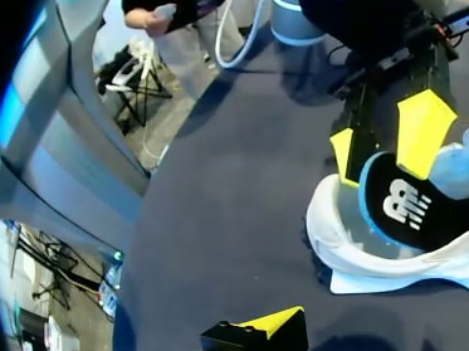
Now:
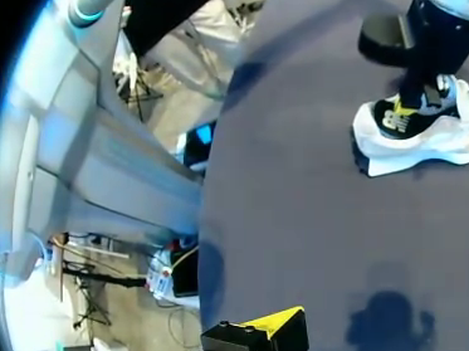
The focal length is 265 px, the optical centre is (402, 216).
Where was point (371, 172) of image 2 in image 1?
[335, 289]
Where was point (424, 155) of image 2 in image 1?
[425, 277]
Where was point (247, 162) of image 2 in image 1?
[179, 218]
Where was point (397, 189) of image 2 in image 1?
[374, 321]
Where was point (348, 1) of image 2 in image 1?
hidden
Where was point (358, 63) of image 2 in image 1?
hidden
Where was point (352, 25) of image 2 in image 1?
hidden
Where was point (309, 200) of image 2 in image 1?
[240, 305]
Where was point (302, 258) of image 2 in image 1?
out of view
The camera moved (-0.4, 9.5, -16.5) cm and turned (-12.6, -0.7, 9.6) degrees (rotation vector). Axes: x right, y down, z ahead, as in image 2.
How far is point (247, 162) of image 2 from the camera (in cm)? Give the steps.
In image 1: (179, 218)
Lens distortion: too large to triangulate
Depth by eye ~ 43.1 cm
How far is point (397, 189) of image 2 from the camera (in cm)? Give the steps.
In image 1: (374, 321)
Lens distortion: too large to triangulate
Depth by eye ~ 43.1 cm
